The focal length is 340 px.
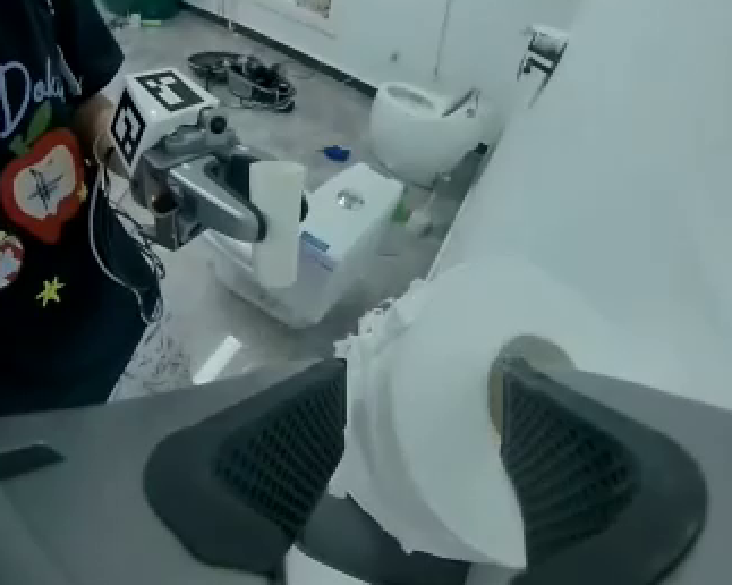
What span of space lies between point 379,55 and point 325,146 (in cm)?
86.2

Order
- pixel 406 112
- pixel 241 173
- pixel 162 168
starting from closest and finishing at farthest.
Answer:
1. pixel 162 168
2. pixel 241 173
3. pixel 406 112

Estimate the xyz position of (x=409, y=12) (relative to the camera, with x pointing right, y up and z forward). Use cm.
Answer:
(23.2, 175.6, 168.0)

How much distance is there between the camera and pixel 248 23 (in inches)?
88.83

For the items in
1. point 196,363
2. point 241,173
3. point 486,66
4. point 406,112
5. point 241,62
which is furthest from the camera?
point 241,62

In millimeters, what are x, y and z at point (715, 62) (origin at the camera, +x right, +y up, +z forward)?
(230, 135, 120)

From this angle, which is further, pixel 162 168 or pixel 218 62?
pixel 218 62

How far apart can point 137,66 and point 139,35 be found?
1.905 ft

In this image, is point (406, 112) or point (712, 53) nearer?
point (712, 53)

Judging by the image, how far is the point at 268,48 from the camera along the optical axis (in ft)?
7.416

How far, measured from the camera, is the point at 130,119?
0.237 m

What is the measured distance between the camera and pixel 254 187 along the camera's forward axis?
0.252 metres

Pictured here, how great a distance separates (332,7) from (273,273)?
8.328ft

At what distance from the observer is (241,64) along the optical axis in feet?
6.459

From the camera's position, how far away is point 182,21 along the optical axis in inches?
89.31

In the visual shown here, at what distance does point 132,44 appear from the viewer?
200.0cm

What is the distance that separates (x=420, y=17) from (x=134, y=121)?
2194 millimetres

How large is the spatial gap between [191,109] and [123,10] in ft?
11.411

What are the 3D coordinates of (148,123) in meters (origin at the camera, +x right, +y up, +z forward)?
(-0.176, 0.120, 0.227)

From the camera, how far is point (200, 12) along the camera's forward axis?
234.6 centimetres

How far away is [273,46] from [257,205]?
2.849 m

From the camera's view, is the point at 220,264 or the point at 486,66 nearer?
the point at 220,264

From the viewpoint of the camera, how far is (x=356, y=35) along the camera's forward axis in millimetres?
1950
